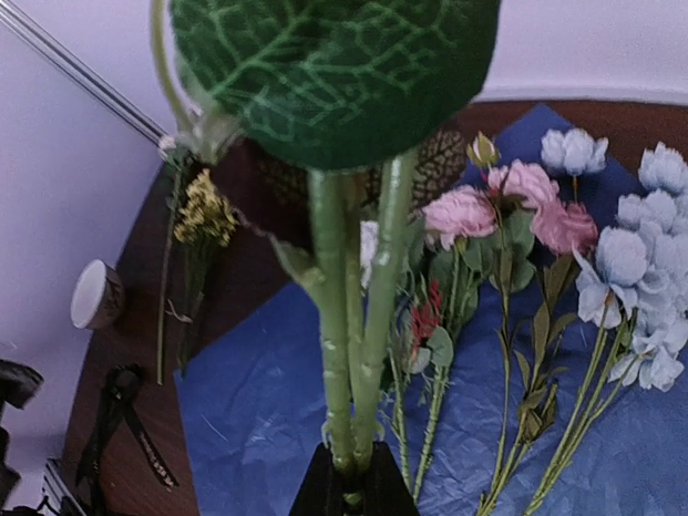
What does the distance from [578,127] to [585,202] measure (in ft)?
0.304

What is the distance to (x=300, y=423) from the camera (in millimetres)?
328

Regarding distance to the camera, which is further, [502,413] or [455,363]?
[455,363]

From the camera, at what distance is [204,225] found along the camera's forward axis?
1.584 feet

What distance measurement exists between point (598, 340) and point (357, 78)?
26.3 cm

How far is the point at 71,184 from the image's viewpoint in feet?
1.888

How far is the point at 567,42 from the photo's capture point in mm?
305

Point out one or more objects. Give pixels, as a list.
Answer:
- held stem (338,326)

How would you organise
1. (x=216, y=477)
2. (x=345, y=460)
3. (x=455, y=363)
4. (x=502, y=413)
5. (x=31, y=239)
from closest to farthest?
(x=345, y=460)
(x=502, y=413)
(x=455, y=363)
(x=216, y=477)
(x=31, y=239)

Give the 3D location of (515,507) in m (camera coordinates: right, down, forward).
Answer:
(0.129, 0.188, 0.219)

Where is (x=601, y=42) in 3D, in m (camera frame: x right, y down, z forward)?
(0.271, -0.227, 0.286)

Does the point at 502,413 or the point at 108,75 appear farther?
the point at 108,75

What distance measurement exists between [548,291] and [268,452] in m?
0.289

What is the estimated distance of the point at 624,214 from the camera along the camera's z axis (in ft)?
0.708

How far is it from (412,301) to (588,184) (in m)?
0.200

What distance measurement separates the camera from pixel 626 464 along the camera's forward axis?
19.3 centimetres

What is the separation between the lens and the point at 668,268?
7.10 inches

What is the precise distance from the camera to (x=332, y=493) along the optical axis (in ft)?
0.227
